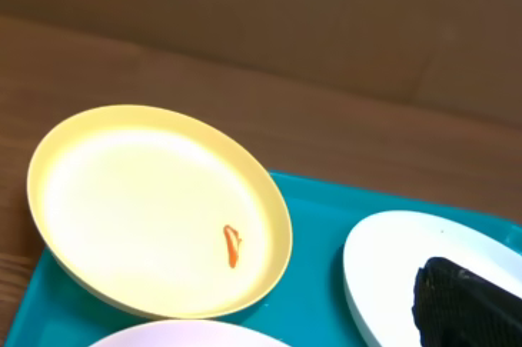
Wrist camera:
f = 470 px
* **fingertip-to-large turquoise-blue rectangular plastic tray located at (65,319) displacement:** 7.1 centimeters to the left, 14.5 centimeters down and 11.1 centimeters forward.
* **tool tip to the pale yellow-green round shallow plate located at (159,212):** 24.2 centimeters.
* **lateral move to align with the white plate located at (395,239):** 15.9 centimeters to the right.
* **the white plate located at (395,239) depth value:** 36.1 centimeters.
